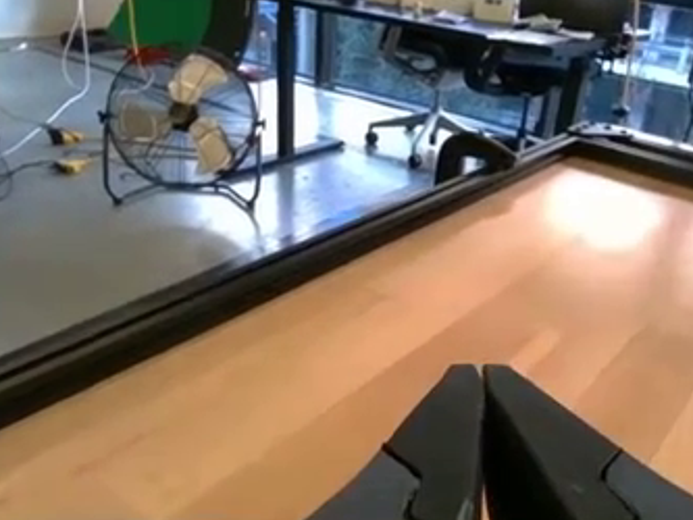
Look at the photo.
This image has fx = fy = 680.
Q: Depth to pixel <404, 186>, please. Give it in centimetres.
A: 313 centimetres
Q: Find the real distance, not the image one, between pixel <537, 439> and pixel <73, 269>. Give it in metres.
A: 2.30 metres
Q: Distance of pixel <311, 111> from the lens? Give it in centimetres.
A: 402 centimetres
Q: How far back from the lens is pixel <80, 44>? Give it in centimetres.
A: 502 centimetres
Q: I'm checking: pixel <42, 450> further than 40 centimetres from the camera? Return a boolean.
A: false
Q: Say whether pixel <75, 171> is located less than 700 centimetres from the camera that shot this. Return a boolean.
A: true
